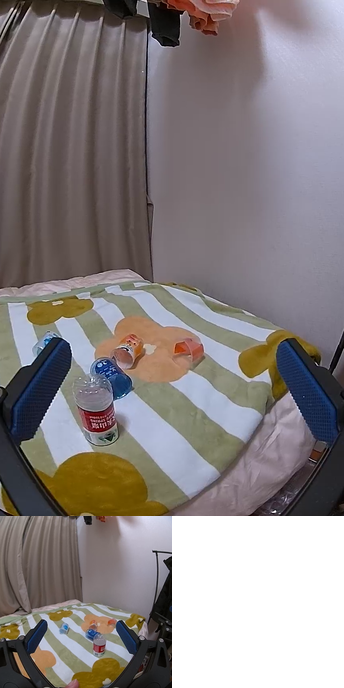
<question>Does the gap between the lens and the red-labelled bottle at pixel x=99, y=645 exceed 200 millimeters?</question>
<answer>Yes.</answer>
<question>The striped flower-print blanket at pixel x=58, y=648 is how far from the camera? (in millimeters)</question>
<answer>396 millimeters.</answer>
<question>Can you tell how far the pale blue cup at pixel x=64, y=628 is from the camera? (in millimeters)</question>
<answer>529 millimeters.</answer>
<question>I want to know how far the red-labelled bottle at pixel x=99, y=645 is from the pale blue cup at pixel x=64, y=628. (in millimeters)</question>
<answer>290 millimeters.</answer>
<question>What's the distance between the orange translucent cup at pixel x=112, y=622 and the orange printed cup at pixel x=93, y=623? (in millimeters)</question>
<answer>144 millimeters.</answer>
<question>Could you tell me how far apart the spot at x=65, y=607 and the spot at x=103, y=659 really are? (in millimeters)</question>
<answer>795 millimeters.</answer>
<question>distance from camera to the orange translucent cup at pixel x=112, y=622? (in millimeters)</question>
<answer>587 millimeters.</answer>
